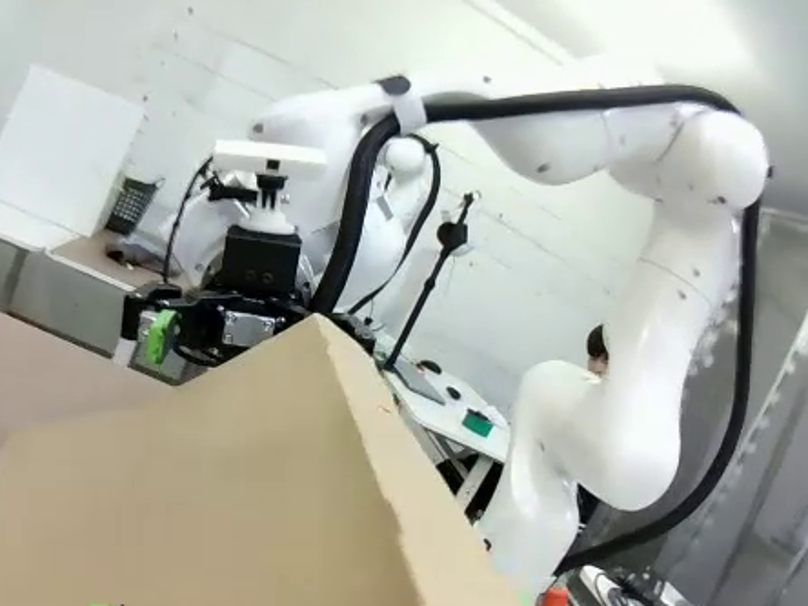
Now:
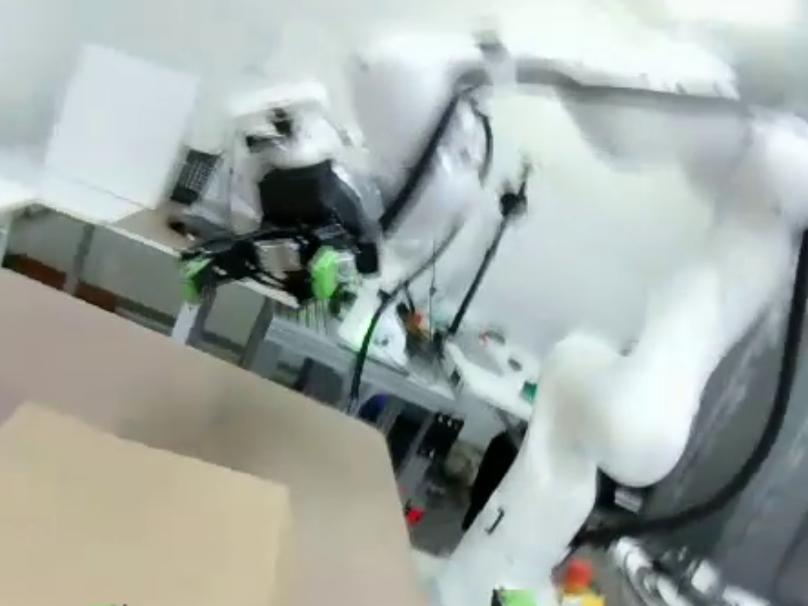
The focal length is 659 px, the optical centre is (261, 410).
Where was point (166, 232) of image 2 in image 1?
[104, 260]
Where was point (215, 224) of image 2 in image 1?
[153, 253]
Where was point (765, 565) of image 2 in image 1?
[709, 581]
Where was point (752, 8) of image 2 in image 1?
[692, 37]
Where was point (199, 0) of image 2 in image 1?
[138, 27]
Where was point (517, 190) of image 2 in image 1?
[456, 218]
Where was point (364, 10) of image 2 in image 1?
[303, 39]
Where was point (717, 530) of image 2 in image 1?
[658, 550]
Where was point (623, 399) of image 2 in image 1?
[615, 422]
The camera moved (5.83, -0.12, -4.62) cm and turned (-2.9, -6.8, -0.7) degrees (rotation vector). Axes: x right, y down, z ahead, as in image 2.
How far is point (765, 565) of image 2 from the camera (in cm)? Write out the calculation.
Match in image 1: (709, 581)
Lens distortion: too large to triangulate
Depth by eye ≈ 217.7 cm
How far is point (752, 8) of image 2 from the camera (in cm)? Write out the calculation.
Match in image 1: (692, 37)
Lens distortion: too large to triangulate
Depth by eye ≈ 171.6 cm
